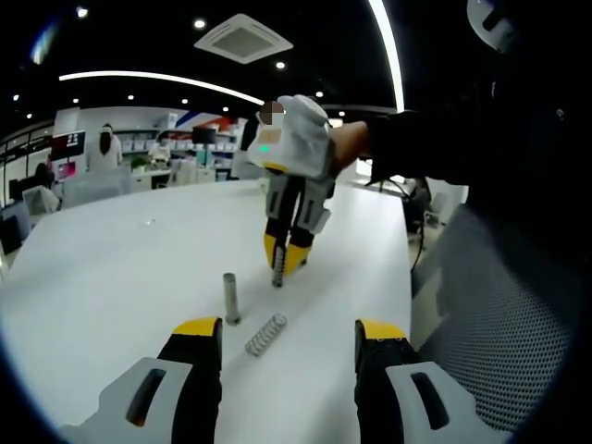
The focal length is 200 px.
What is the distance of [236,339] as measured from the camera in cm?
16.3

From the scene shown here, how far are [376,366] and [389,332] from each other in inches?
1.16

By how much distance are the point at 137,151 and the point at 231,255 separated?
448.1 cm

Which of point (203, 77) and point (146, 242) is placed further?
point (203, 77)

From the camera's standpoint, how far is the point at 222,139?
14.181 feet

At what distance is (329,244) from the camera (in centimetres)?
42.2

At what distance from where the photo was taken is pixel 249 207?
66.8 centimetres

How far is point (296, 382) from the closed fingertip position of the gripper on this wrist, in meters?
0.07

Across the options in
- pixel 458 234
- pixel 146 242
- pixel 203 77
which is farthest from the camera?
pixel 203 77

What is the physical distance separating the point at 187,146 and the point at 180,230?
4.43m

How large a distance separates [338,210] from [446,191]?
3.70m

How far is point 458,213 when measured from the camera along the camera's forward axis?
9.68 inches

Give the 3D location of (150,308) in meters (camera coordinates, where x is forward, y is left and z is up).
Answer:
(0.168, 0.167, -0.092)

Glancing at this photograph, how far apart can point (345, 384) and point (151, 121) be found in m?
5.00

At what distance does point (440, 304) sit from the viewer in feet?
0.64

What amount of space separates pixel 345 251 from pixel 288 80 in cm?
415.5

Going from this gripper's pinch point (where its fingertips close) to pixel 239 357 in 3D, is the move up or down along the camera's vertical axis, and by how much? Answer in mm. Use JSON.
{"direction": "down", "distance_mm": 56}

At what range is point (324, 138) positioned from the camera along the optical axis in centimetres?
16.5

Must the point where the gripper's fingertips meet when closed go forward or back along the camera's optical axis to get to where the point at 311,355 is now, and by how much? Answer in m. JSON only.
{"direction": "forward", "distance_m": 0.039}

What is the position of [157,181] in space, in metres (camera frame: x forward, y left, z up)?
(2.276, 1.977, 0.680)

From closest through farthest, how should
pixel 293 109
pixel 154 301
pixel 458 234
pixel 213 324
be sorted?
pixel 213 324 → pixel 293 109 → pixel 154 301 → pixel 458 234

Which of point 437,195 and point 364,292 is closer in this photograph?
point 364,292

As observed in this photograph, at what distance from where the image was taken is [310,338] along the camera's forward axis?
0.580ft

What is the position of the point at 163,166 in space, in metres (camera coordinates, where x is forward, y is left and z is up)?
(2.415, 2.016, 0.951)

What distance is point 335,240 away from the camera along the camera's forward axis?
0.45 meters

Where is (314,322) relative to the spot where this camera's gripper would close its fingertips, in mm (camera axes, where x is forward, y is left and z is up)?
(84, -18, -46)

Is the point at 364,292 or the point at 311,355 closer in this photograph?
the point at 311,355
